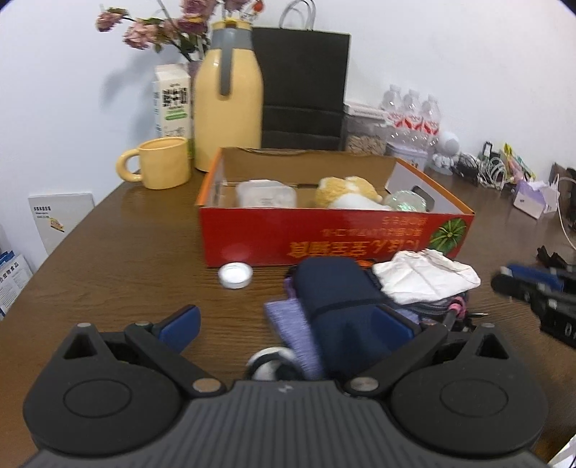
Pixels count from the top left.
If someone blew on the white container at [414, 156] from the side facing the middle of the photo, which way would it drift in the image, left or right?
Right.
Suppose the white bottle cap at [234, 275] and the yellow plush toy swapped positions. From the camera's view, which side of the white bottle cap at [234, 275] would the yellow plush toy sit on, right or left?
Left.
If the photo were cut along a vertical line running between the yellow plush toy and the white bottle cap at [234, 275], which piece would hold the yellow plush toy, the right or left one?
Right.
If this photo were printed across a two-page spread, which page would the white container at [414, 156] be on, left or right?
Right.
